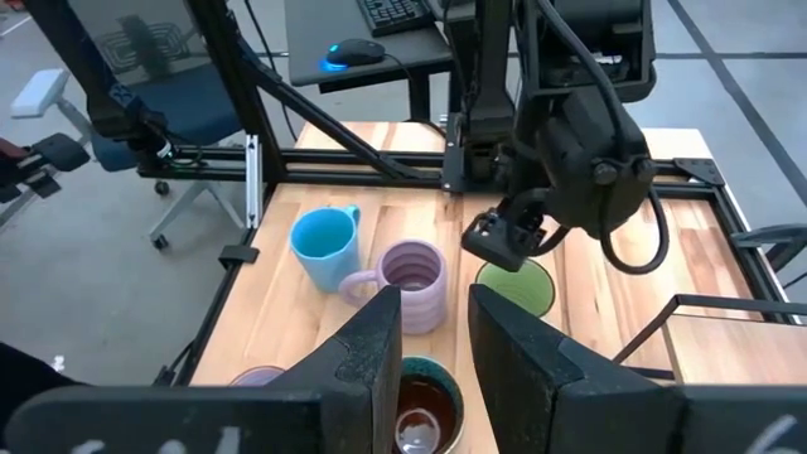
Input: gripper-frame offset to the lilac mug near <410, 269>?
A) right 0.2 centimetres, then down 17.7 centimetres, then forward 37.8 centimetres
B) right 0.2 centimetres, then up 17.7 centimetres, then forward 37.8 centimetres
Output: A)
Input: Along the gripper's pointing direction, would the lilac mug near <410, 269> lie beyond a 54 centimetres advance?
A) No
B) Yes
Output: A)
